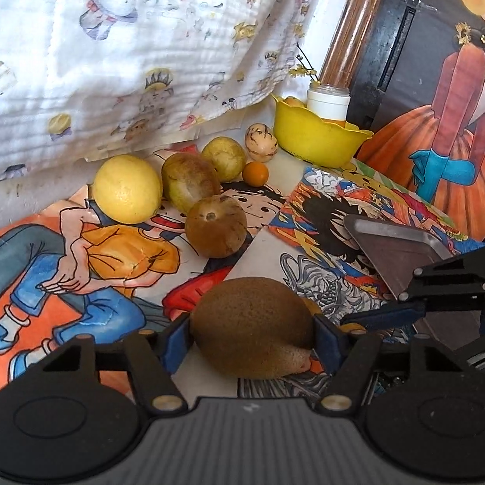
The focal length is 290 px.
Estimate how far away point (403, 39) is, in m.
0.612
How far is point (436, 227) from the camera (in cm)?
41.9
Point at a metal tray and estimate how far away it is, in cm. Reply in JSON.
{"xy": [398, 252], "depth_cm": 34.3}
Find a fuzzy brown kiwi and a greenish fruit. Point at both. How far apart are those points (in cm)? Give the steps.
Fuzzy brown kiwi: pixel (250, 330), depth ≈ 12.7 cm
Greenish fruit: pixel (224, 158), depth ≈ 31.2 cm
Offset across the image ≈ 14.1 cm
Depth offset = 31.2 − 12.7 = 18.5 cm
Straight-line distance = √(offset across the image² + depth offset²) = √(14.1² + 18.5²) = 23.3 cm
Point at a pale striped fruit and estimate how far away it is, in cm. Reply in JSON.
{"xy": [261, 143], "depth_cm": 42.9}
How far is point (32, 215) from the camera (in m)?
0.177
